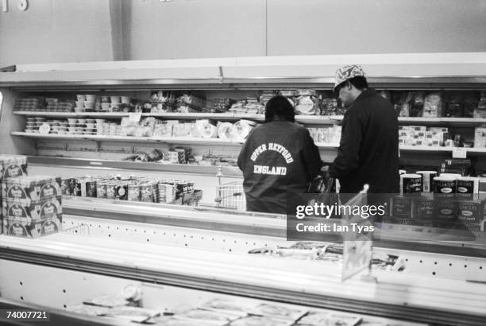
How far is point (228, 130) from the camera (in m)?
6.023
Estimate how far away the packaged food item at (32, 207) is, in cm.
226.2
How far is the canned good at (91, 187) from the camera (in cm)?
373.8
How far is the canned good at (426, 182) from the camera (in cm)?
308.4
